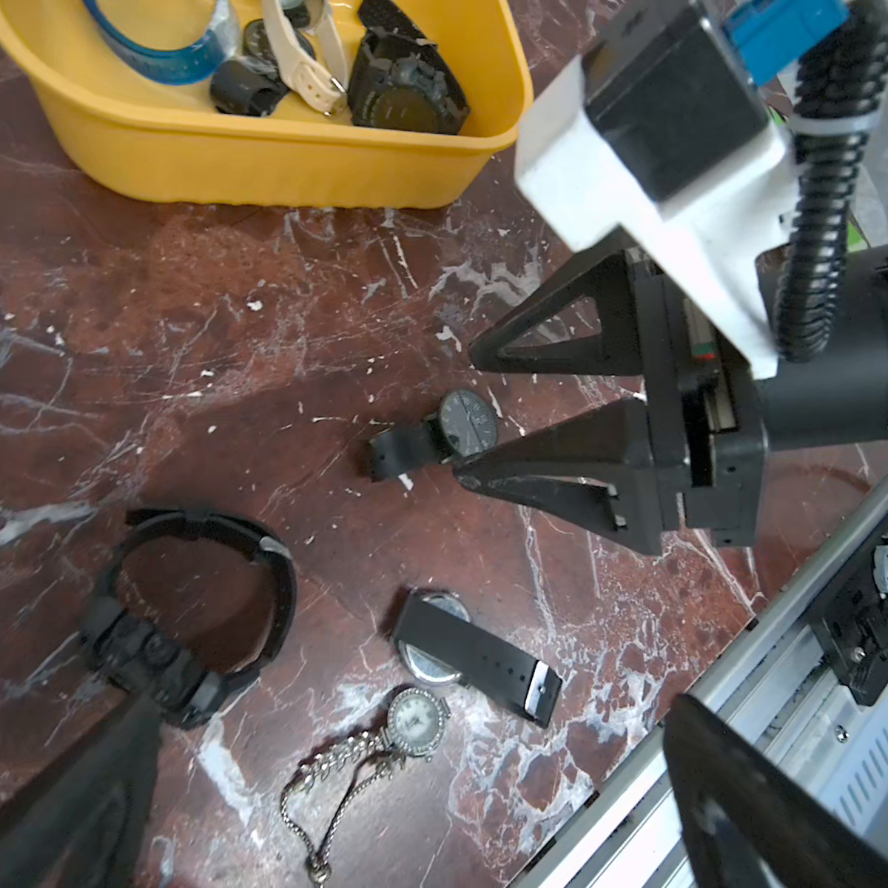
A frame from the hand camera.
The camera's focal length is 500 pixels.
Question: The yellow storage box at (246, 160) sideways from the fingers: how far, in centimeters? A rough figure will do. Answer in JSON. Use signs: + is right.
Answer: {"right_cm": -8}

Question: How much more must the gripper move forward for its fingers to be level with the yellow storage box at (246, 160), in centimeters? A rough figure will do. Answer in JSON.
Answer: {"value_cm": 19}

